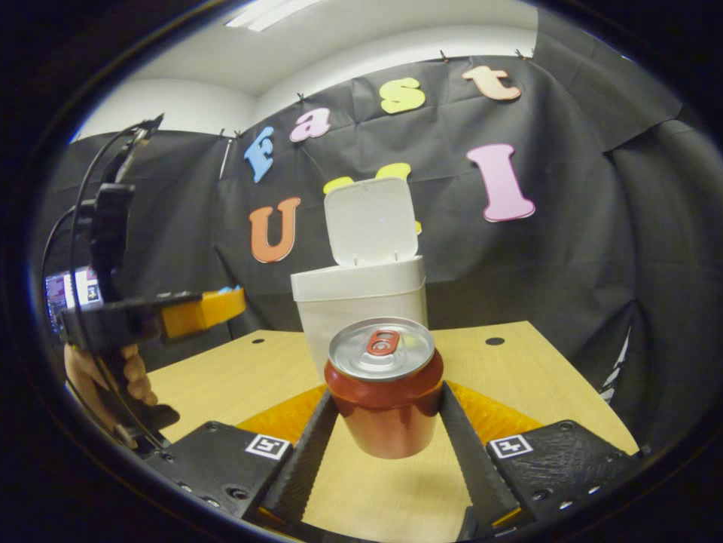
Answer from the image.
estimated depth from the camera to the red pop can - 9.6 cm
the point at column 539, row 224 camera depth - 57.2 cm
